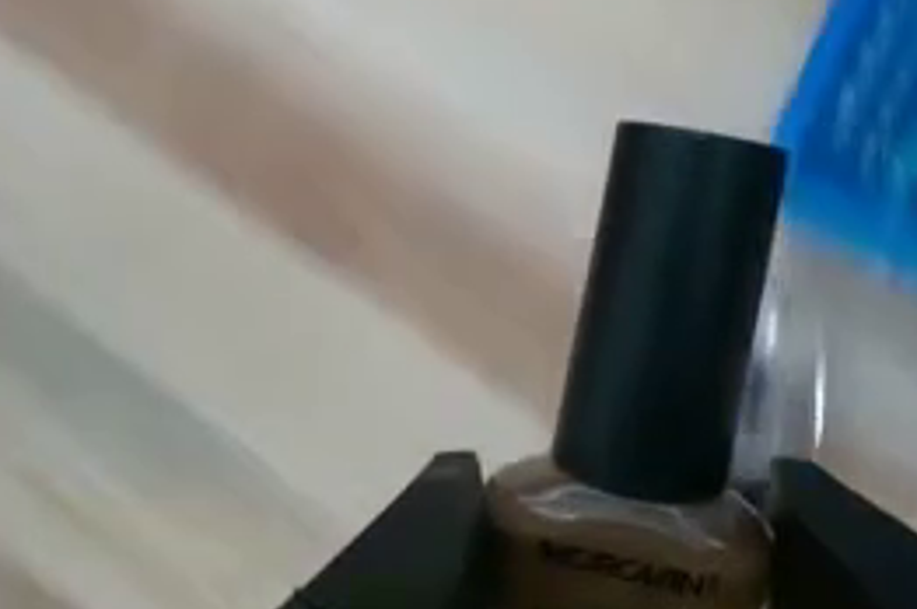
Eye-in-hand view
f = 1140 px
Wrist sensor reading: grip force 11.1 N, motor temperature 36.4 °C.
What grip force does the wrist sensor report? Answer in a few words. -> 11.1 N
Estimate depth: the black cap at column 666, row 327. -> 4 inches.
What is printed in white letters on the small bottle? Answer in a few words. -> The lettering is black, not white.
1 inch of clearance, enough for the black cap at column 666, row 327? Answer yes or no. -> Yes.
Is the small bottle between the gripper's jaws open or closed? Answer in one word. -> Closed
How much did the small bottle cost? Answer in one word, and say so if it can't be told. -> Unknown
